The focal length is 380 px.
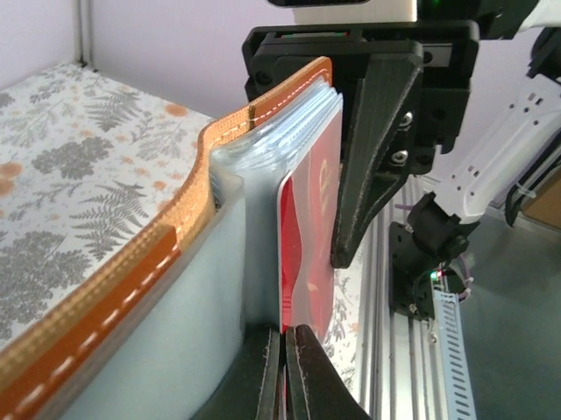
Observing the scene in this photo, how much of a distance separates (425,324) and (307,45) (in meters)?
0.516

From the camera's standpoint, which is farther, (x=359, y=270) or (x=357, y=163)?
(x=359, y=270)

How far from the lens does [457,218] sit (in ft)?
1.696

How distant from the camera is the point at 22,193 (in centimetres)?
52.6

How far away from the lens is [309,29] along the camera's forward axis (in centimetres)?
16.7

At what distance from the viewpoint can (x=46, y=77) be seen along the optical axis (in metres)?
0.736

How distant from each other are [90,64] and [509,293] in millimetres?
987

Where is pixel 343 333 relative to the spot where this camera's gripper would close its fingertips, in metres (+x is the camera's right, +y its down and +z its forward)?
(0.084, 0.134, 0.420)

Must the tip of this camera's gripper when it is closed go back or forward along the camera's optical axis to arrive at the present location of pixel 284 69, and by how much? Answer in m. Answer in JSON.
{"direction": "forward", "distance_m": 0.064}

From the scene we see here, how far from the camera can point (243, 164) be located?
7.9 centimetres

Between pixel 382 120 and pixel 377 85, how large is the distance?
0.57 inches

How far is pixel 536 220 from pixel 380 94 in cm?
91.9

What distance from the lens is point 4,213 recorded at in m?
0.495

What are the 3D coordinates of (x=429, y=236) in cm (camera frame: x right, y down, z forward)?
(21.6, 3.9, 55.0)

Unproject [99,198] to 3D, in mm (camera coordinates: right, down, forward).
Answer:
(-270, -18, 561)

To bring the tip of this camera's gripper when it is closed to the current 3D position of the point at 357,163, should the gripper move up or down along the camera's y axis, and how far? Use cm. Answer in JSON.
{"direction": "up", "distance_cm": 5.1}

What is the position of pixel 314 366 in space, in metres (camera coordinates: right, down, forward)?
(0.006, 0.028, 0.068)

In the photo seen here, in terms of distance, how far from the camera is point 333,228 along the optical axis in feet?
0.437

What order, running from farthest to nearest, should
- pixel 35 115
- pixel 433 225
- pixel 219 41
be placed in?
pixel 219 41 → pixel 35 115 → pixel 433 225

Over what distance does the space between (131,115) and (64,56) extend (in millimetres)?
241

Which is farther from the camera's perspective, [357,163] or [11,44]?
[11,44]

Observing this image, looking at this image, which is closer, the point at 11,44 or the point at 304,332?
the point at 304,332

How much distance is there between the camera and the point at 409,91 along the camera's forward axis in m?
0.140

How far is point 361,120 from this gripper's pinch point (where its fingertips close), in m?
0.085

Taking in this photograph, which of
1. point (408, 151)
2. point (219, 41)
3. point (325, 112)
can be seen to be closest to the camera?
point (325, 112)

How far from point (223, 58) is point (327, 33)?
692mm

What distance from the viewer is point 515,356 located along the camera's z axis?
569 millimetres
